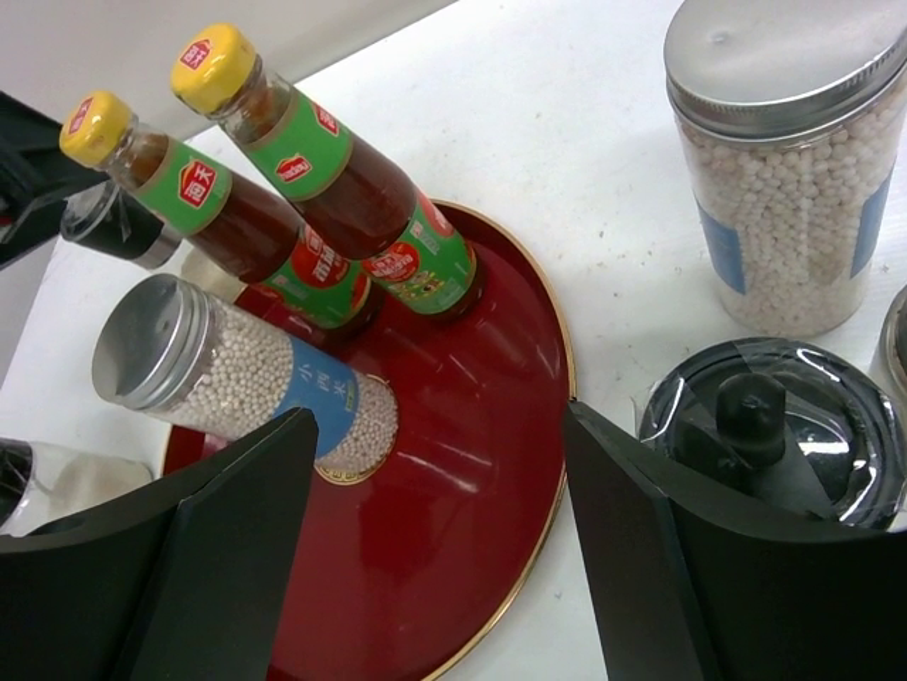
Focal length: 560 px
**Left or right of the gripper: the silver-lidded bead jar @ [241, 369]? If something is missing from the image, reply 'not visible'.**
left

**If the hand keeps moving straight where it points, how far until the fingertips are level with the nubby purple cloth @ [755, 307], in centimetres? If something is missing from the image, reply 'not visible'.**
not visible

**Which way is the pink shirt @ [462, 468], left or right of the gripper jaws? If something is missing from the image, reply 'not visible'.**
not visible

